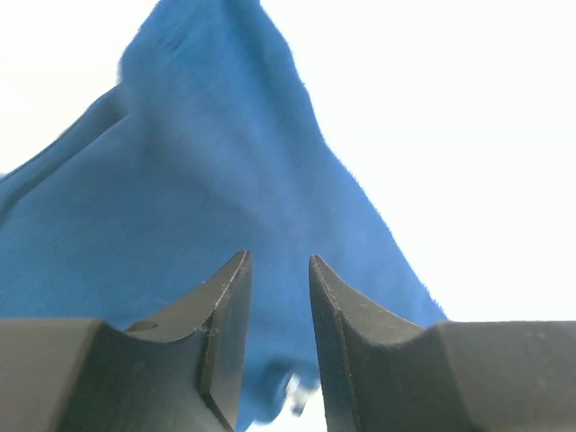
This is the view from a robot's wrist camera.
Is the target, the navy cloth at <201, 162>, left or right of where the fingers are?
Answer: Left for the navy cloth at <201, 162>.
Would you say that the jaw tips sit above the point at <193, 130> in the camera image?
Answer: No.
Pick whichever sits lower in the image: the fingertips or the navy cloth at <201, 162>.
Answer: The fingertips are lower in the image.
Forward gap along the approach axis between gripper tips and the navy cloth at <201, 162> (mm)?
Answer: Approximately 47 millimetres.
